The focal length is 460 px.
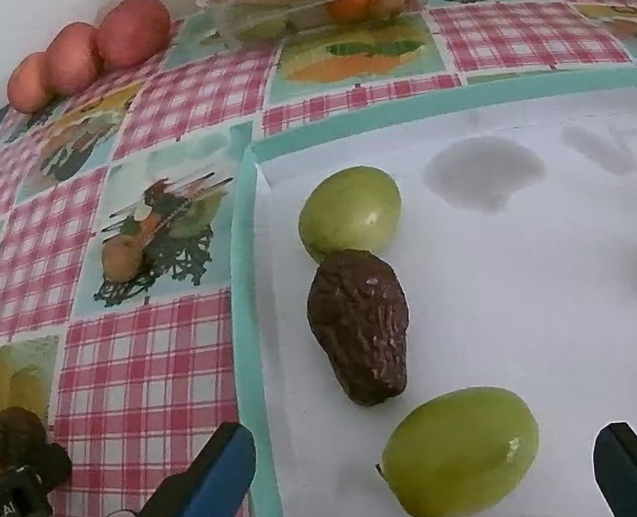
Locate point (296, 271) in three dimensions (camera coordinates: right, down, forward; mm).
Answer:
(-10, 6, 209)

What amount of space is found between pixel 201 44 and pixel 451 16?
0.23m

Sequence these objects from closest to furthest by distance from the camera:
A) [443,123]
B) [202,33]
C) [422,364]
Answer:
[422,364]
[443,123]
[202,33]

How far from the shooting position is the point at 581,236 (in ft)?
0.59

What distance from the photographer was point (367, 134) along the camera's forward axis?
229 millimetres

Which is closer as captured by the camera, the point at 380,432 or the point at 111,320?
the point at 380,432

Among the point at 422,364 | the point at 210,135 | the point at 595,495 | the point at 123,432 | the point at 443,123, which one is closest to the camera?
the point at 595,495

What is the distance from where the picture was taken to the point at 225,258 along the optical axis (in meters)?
0.23

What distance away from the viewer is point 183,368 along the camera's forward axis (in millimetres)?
203

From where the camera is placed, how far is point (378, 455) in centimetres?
15.4

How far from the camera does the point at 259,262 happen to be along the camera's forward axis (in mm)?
208

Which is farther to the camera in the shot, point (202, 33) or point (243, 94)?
point (202, 33)

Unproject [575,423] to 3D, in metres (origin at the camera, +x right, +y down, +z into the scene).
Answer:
(0.092, 0.060, 0.138)

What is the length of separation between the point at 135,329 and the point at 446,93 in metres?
0.20

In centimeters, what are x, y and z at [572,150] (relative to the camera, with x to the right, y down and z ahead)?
(12.9, -6.0, 20.6)

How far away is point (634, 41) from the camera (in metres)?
0.25

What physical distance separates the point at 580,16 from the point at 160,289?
1.200ft

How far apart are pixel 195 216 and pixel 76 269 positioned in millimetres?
93

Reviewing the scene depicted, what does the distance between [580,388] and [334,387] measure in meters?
0.10

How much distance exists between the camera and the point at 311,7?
0.31m

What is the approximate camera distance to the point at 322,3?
30.9 cm

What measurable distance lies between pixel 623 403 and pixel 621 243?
75 millimetres

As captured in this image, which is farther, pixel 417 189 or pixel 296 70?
pixel 296 70
